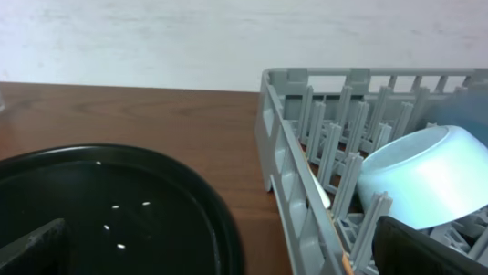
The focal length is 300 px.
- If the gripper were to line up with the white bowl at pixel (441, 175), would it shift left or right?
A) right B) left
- A) right
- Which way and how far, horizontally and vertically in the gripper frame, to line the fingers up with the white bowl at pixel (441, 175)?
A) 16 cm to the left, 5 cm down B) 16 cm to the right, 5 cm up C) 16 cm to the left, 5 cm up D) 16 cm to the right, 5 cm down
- D) 16 cm to the right, 5 cm down
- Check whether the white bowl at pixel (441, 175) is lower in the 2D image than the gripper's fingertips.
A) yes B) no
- B) no
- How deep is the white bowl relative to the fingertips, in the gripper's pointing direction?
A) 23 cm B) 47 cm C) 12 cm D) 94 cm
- C) 12 cm
